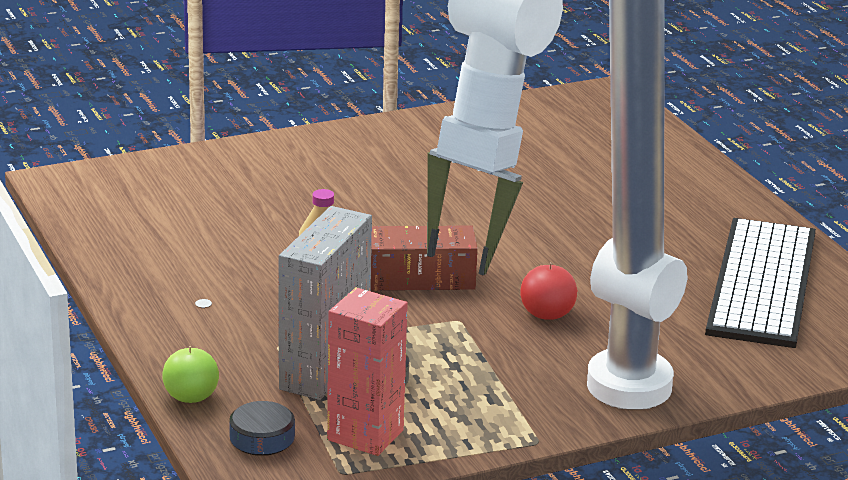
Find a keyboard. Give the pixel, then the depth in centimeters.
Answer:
(762, 283), 319.9 centimeters

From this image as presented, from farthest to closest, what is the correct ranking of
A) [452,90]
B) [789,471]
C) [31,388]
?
[452,90] → [789,471] → [31,388]

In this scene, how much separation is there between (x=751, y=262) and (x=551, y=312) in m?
0.363

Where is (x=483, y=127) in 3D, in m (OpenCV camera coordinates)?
(0.067, -0.127, 2.433)

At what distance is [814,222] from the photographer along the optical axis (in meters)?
5.028

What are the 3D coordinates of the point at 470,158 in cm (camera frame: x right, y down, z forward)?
(5.3, -9.3, 245.1)

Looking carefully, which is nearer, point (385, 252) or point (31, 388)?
point (31, 388)

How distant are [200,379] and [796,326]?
86.8 cm

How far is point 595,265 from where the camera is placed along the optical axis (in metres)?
2.860

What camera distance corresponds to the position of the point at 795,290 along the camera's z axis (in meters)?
3.178

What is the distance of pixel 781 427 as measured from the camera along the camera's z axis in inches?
167.12

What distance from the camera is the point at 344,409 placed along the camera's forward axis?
277.9 centimetres

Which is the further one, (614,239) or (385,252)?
(385,252)

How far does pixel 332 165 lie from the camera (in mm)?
3538

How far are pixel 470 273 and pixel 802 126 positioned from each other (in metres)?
2.520

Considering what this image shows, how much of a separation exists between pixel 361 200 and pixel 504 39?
1069 millimetres

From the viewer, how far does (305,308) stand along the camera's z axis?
9.327 feet

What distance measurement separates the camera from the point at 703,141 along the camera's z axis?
3.663 metres
